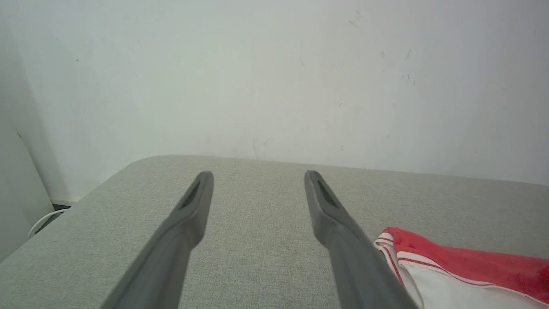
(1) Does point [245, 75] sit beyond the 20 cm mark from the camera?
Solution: Yes.
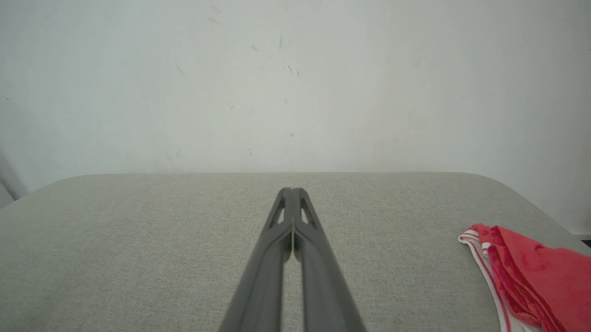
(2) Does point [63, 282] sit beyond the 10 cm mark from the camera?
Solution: Yes.
